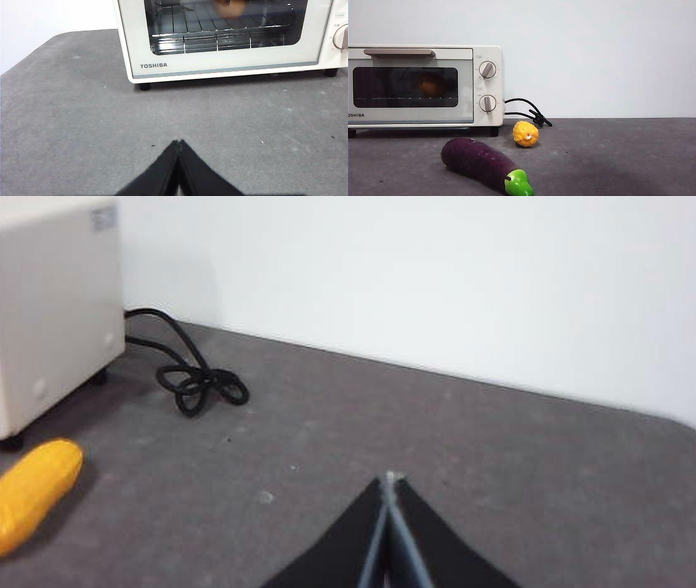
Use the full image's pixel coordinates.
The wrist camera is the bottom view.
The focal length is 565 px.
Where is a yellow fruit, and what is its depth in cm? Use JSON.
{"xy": [25, 491], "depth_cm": 40.6}
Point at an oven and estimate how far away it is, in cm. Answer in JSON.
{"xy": [42, 296], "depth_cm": 47.5}
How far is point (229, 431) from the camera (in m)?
0.584
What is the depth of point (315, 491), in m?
0.520
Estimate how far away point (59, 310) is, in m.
0.501
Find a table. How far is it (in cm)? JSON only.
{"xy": [545, 458], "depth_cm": 64.8}
